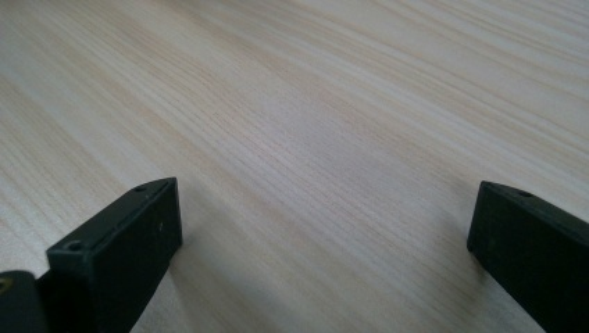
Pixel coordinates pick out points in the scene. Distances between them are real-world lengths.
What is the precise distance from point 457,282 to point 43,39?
19.6cm

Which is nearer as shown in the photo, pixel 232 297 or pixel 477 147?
pixel 232 297

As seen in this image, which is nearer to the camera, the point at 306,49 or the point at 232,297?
the point at 232,297

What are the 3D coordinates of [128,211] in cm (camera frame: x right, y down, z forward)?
(-3.3, 0.9, 6.1)

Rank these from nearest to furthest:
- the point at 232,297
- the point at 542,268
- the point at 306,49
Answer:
the point at 542,268, the point at 232,297, the point at 306,49

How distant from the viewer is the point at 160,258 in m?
0.071

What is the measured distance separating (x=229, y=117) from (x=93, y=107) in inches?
2.21

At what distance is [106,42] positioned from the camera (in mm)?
138

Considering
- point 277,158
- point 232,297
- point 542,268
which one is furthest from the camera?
point 277,158

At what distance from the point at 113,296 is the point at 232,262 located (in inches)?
1.69

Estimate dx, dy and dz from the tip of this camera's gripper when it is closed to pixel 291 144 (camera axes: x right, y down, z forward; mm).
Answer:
(-10, -17, 1)

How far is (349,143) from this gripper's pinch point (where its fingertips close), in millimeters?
21

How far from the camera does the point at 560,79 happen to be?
12.8 cm

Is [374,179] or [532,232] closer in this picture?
[532,232]

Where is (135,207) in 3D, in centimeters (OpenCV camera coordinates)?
(-3.3, 0.8, 6.2)

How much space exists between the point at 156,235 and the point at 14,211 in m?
0.072

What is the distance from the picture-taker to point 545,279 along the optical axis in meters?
0.065

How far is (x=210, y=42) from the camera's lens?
0.137 m

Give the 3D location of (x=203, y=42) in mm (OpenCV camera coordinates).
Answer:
(-41, -57, 137)

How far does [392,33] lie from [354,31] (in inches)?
0.69

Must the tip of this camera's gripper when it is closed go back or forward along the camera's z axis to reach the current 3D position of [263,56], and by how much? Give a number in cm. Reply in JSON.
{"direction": "forward", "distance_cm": 2.1}

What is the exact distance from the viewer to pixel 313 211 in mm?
101

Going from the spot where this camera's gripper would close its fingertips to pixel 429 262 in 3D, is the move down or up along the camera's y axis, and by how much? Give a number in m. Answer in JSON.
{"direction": "down", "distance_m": 0.022}

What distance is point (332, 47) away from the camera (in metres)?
0.136

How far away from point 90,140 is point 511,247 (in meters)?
0.140

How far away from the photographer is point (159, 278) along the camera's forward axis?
0.234ft

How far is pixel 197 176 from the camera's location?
107 mm
